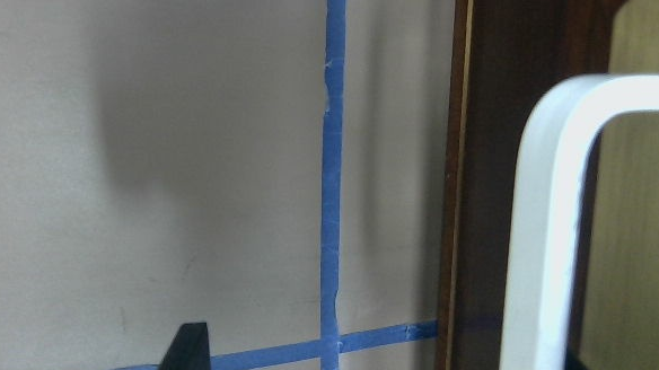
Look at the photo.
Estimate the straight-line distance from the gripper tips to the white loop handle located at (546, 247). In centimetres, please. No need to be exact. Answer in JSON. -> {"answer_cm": 6}
